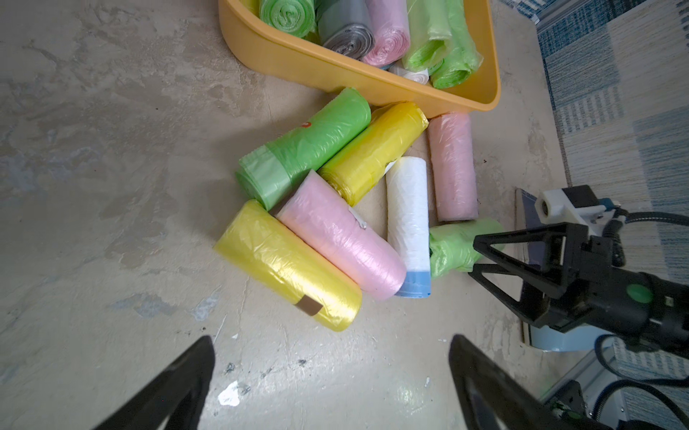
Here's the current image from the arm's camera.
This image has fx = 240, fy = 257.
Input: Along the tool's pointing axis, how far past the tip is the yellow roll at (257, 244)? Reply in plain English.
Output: The yellow roll at (257, 244) lies ahead of the gripper tips, along the gripper axis, by 8.5 cm.
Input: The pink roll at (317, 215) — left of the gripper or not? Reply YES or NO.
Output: YES
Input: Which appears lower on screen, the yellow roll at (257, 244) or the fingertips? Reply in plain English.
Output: The fingertips are lower in the 2D image.
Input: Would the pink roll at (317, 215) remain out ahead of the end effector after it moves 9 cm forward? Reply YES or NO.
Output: YES
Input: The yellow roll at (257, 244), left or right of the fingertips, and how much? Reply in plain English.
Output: The left-right offset of the yellow roll at (257, 244) with respect to the end effector is 5.6 cm to the left.
